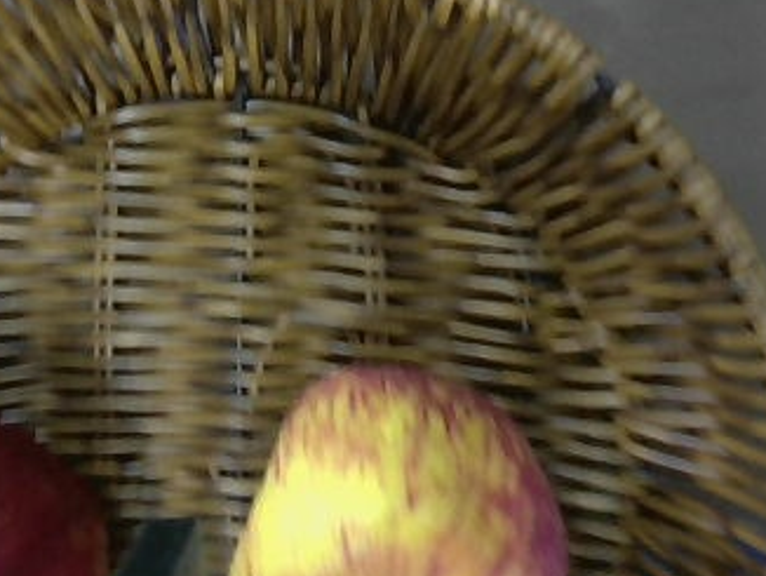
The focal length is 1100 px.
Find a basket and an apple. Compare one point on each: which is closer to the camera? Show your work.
Basket: at (139, 170), depth ≈ 25.3 cm
Apple: at (400, 567), depth ≈ 18.9 cm
Depths: 18.9 < 25.3
Closer: apple
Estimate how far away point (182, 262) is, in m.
0.254
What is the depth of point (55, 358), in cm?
25.8
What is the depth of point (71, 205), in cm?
25.4
